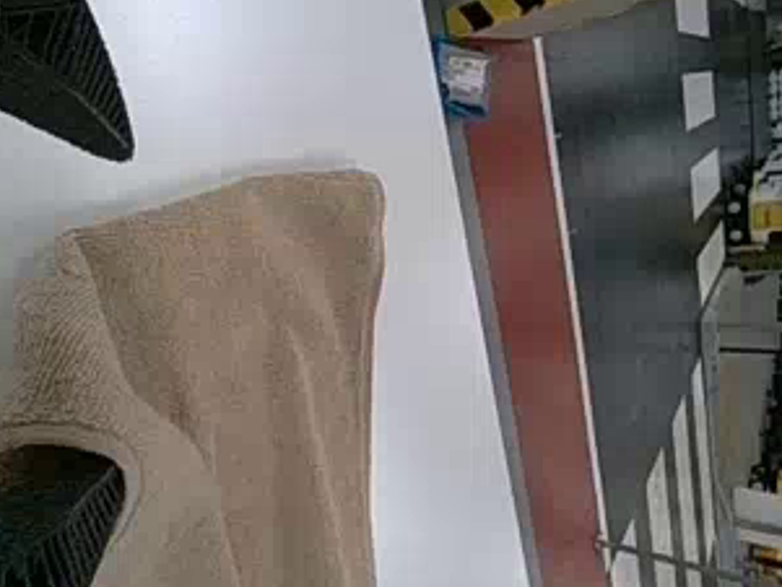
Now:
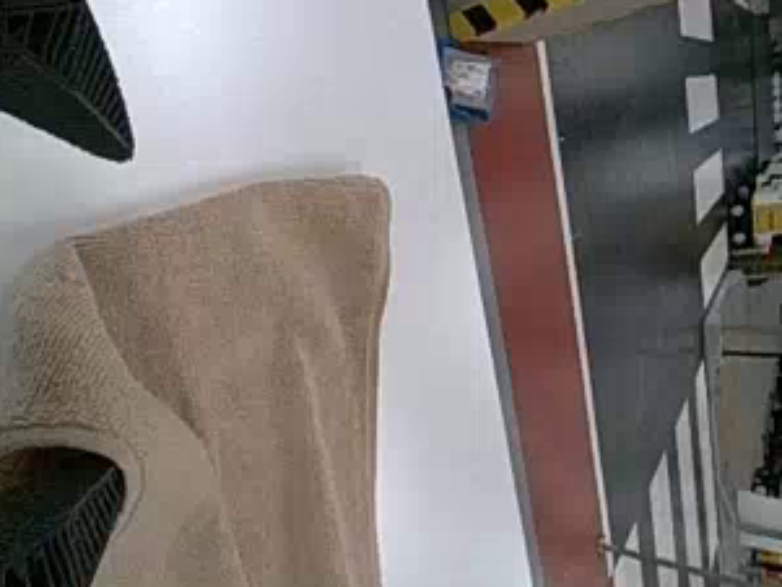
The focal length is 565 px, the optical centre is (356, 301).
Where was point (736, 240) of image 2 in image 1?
[733, 237]
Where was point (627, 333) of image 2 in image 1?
[624, 330]
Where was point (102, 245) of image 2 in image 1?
[102, 238]
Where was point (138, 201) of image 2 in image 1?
[133, 195]
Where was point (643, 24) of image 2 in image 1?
[640, 20]
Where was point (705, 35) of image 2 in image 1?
[702, 31]
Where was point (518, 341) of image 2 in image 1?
[515, 338]
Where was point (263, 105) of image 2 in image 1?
[258, 100]
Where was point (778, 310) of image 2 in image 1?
[774, 307]
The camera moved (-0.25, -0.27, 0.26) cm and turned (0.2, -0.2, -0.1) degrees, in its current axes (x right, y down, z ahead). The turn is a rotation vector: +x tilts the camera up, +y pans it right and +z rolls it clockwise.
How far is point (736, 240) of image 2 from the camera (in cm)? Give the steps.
Same point in image 1: (733, 237)
Lens distortion: small
With the camera's turn undone = (733, 237) rotated by (-0.2, 0.2, 0.1) degrees = (736, 240)
Shift in x = 736 − 736 = 0 px, too small to triangulate
Depth by eye ≈ 750.7 cm
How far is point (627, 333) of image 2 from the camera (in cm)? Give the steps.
Same point in image 1: (624, 330)
Lens distortion: small
With the camera's turn undone = (624, 330) rotated by (-0.2, 0.2, 0.1) degrees = (626, 332)
Shift in x = 626 − 627 = -1 px, too small to triangulate
Depth by eye ≈ 379.7 cm
